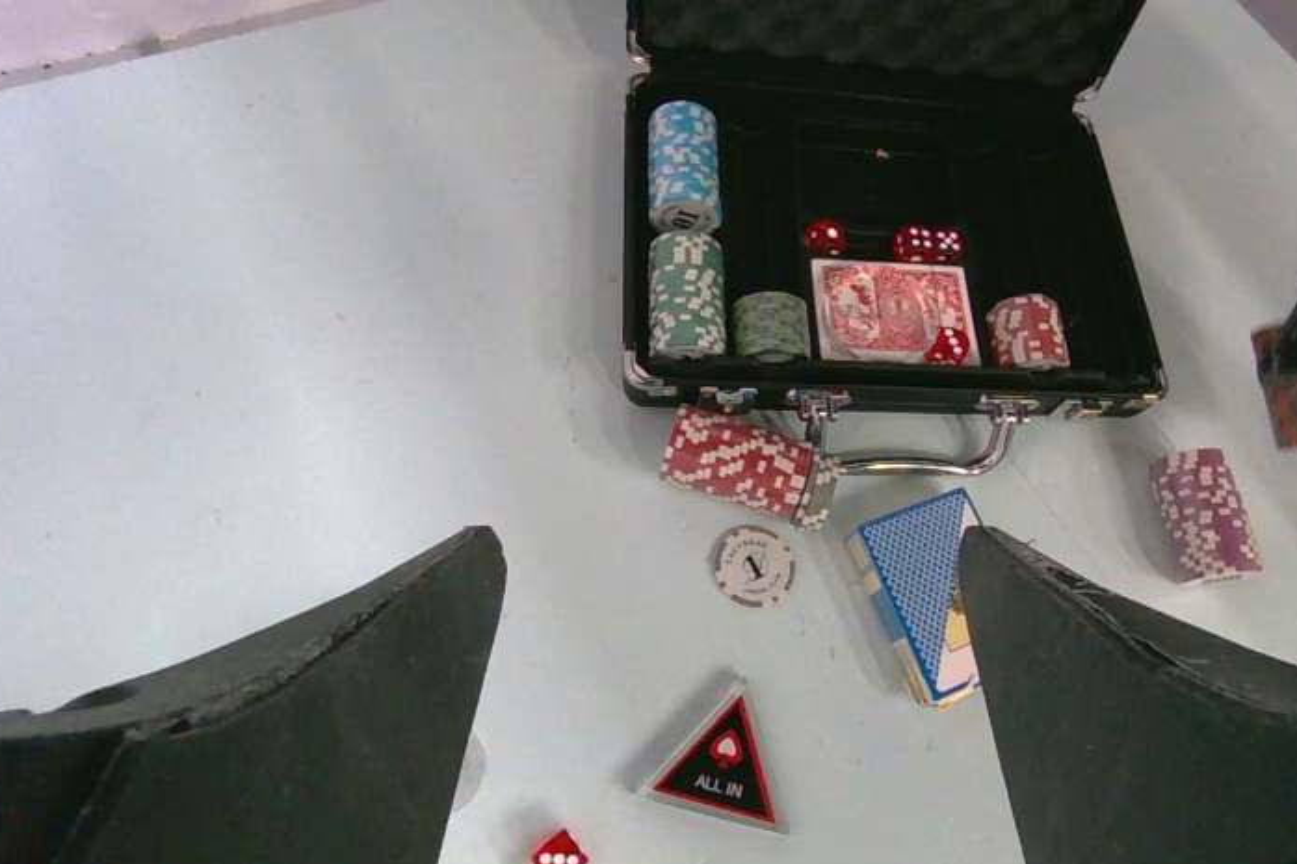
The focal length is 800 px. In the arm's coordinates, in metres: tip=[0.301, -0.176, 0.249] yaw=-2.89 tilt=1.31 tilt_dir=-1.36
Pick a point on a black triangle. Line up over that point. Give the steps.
Black triangle: pixel (721, 781)
Where the gripper would land: (655, 698)
Error right in the picture ≈ 0.030 m
Error up in the picture ≈ -0.036 m
Picture right, in the arm's axes = (cos(yaw), sin(yaw)) = (cos(-2.89), sin(-2.89)) = (-0.969, -0.249)
Picture up, in the arm's axes = (-sin(yaw), cos(yaw)) = (0.249, -0.969)
Move = error right * picture right + error up * picture up = 0.030 * (-0.969, -0.249) + (-0.036) * (0.249, -0.969) = (-0.038, 0.027) m
New position = tip + move = (0.301, -0.176) + (-0.038, 0.027) = (0.263, -0.149) m
Length of the move = sqrt((-0.038)^2 + 0.027^2) = 0.047 m
Lined up before moving (within 0.02 m)? 0.047 >= 0.02, so no
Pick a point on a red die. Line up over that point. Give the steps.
Red die: pixel (825, 236)
Where the gripper would land: (655, 698)
Error right in the picture ≈ 0.086 m
Error up in the picture ≈ 0.247 m
Picture right, in the arm's axes = (cos(yaw), sin(yaw)) = (cos(-2.89), sin(-2.89)) = (-0.969, -0.249)
Picture up, in the arm's axes = (-sin(yaw), cos(yaw)) = (0.249, -0.969)
Move = error right * picture right + error up * picture up = 0.086 * (-0.969, -0.249) + 0.247 * (0.249, -0.969) = (-0.022, -0.261) m
New position = tip + move = (0.301, -0.176) + (-0.022, -0.261) = (0.279, -0.437) m
Length of the move = sqrt((-0.022)^2 + (-0.261)^2) = 0.262 m
Lined up before moving (within 0.02 m)? 0.262 >= 0.02, so no
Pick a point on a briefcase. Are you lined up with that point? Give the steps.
Briefcase: pixel (902, 121)
Where the gripper would land: (655, 698)
Error right in the picture ≈ 0.139 m
Error up in the picture ≈ 0.340 m
Picture right, in the arm's axes = (cos(yaw), sin(yaw)) = (cos(-2.89), sin(-2.89)) = (-0.969, -0.249)
Picture up, in the arm's axes = (-sin(yaw), cos(yaw)) = (0.249, -0.969)
Move = error right * picture right + error up * picture up = 0.139 * (-0.969, -0.249) + 0.340 * (0.249, -0.969) = (-0.050, -0.364) m
New position = tip + move = (0.301, -0.176) + (-0.050, -0.364) = (0.251, -0.540) m
Length of the move = sqrt((-0.050)^2 + (-0.364)^2) = 0.367 m
Lined up (within 0.02 m)? 0.367 >= 0.02, so no
